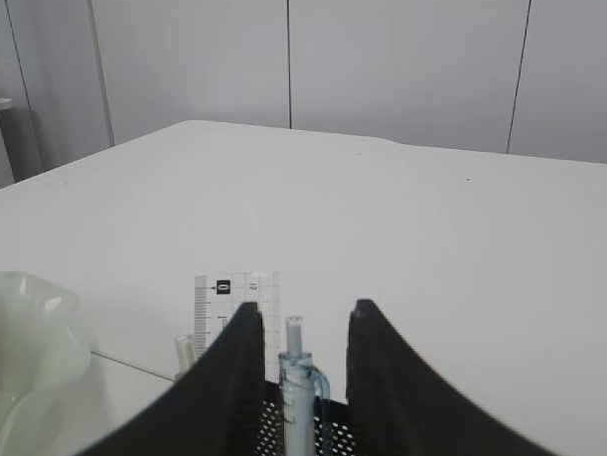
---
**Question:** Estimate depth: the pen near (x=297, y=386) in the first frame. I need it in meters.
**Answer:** 0.12 metres

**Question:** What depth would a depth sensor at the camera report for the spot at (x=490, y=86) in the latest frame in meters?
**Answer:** 0.82 metres

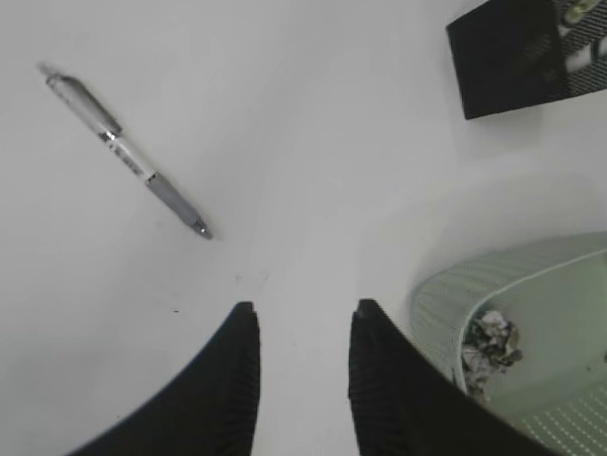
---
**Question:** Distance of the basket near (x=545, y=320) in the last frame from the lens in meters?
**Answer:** 0.39 metres

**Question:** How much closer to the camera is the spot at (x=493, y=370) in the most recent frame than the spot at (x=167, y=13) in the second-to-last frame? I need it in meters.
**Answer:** 0.57 metres

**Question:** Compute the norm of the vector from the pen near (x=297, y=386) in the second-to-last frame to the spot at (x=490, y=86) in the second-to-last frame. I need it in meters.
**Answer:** 0.82 metres

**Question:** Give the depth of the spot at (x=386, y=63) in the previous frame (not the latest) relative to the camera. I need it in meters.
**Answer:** 0.86 metres

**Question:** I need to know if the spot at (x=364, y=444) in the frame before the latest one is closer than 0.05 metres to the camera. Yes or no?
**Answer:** no

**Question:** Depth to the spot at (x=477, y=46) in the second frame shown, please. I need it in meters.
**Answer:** 0.33 metres

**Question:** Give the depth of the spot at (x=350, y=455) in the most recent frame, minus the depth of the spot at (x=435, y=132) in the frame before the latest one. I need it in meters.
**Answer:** -0.52 metres

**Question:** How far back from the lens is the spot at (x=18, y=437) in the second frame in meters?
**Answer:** 0.32 metres

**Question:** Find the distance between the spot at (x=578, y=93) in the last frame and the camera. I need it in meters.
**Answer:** 0.29 metres

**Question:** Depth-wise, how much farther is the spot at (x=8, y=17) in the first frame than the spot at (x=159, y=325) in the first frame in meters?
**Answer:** 0.85 metres

